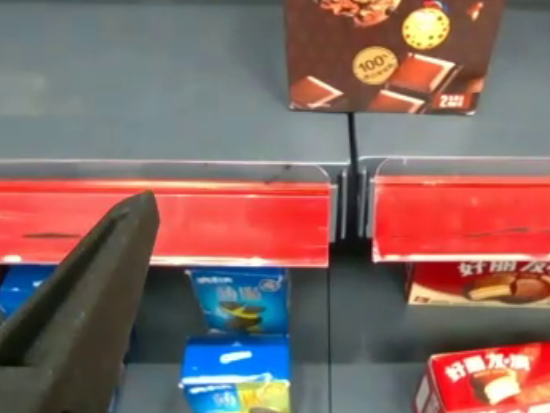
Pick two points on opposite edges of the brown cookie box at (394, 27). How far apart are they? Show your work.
Real span ≈ 9.0 cm
Edges: (286, 27), (498, 27)
Apparent span = 498 − 286 = 212 px
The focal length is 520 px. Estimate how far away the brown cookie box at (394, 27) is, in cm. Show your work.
Distance from the camera = focal length × real span ÷ apparent span = 520 × 9.0 ÷ 212 = 22.1 cm
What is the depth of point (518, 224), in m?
0.236
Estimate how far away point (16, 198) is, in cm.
23.5
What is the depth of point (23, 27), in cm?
30.0
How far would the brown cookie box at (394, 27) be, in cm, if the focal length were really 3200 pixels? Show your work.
Distance from the camera = focal length × real span ÷ apparent span = 3200 × 9.0 ÷ 212 = 135.8 cm
